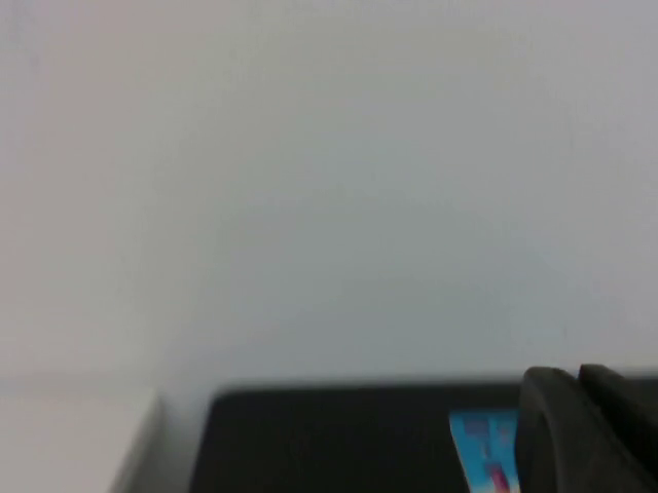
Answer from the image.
<question>I need to know: is point column 126, row 75 nearer the camera than point column 496, row 290 is? Return a boolean.</question>
<answer>true</answer>
<question>Tell me how far into the scene point column 288, row 356 sits, measured from the camera.</question>
<answer>75.0 centimetres</answer>
<question>Checking: how far is point column 126, row 75 from point column 32, row 373?</question>
<answer>37.2 centimetres</answer>
<question>What's the depth to point column 630, row 221?</question>
<answer>68.8 centimetres</answer>
<question>What's the z-distance of point column 454, row 139 from the camera?</question>
<answer>64.6 centimetres</answer>
<question>what depth is point column 622, row 127 at</question>
<answer>64.5 centimetres</answer>
<question>What is the distance between the camera and point column 32, row 373?</question>
<answer>74.1 centimetres</answer>
